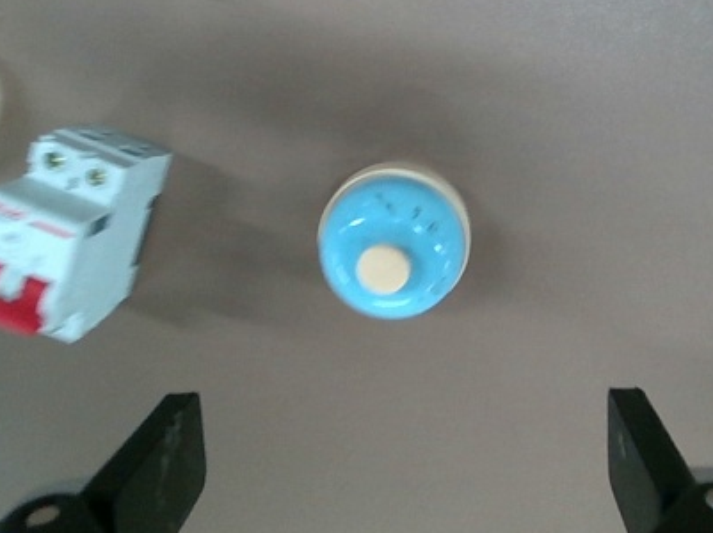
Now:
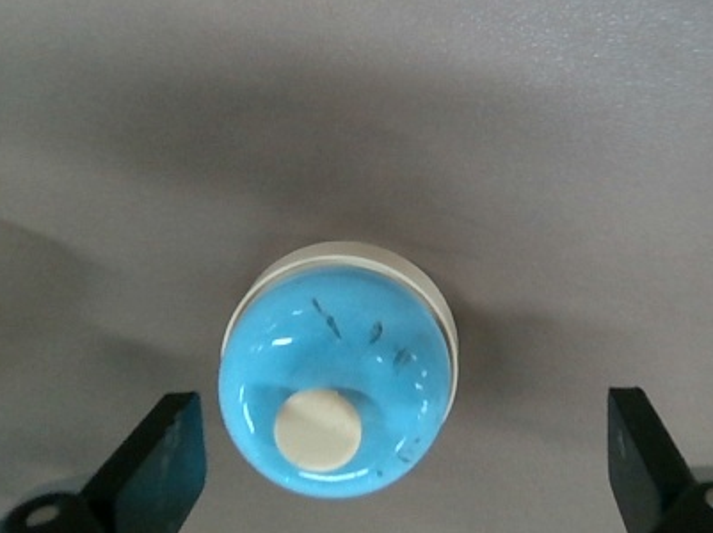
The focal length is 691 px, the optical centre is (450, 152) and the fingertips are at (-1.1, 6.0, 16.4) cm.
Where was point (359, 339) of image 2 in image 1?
[406, 216]
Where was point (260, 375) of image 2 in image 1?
[345, 241]
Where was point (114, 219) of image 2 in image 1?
[248, 151]
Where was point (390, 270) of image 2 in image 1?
[425, 178]
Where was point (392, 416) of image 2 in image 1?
[428, 263]
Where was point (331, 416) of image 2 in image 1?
[391, 261]
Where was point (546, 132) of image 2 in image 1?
[525, 87]
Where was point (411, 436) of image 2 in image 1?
[440, 276]
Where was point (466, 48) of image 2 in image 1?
[470, 34]
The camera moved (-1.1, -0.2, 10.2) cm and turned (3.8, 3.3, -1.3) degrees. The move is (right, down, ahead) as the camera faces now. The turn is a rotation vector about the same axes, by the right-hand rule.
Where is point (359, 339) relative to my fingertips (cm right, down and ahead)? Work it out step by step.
Same point in image 1: (406, 216)
Lens distortion: small
With the camera's turn undone = (406, 216) rotated by (-3.8, -3.3, 1.3) degrees = (363, 262)
Parallax in y = 262 − 339 = -77 px
Pixels from centre = 262 − 152 = 110 px
Depth = (focal length × move down − pixels from centre × move ahead) ÷ parallax = (691 × (-0.2) − 110 × 10.2) ÷ (-77) = (-138.2 − 1122) ÷ (-77) = -1260.2 ÷ (-77) = 16.4 cm
Right of the camera = (x − centre x) × depth ÷ focal length = (359 − 450) × 16.4 ÷ 691 = -2.2 cm
Down from the camera = (y − centre y) × depth ÷ focal length = (339 − 152) × 16.4 ÷ 691 = 4.4 cm
Offset = (right, down, depth) − fingertips = (-2.2, 4.4, 16.4) − (-1.1, 6.0, 16.4) = (-1.1, -1.6, 0.0) cm
Would closing now pinch that exact spot? maybe
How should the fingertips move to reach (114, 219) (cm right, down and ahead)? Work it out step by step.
Same point in image 1: (248, 151)
Lens distortion: small
With the camera's turn undone = (248, 151) rotated by (-3.8, -3.3, 1.3) degrees = (203, 192)
Parallax in x = 203 − 114 = 89 px
Pixels from centre = 203 − 450 = -247 px
Depth = (focal length × move right − pixels from centre × move ahead) ÷ parallax = (691 × (-1.1) − (-247) × 10.2) ÷ 89 = (-760.1 − (-2519.4)) ÷ 89 = 1759.3 ÷ 89 = 19.8 cm
Right of the camera = (x − centre x) × depth ÷ focal length = (114 − 450) × 19.8 ÷ 691 = -9.6 cm
Down from the camera = (y − centre y) × depth ÷ focal length = (219 − 152) × 19.8 ÷ 691 = 1.9 cm
Offset = (right, down, depth) − fingertips = (-9.6, 1.9, 19.8) − (-1.1, 6.0, 16.4) = (-8.5, -4.1, 3.4) cm
Would closing now pinch that exact spot? no
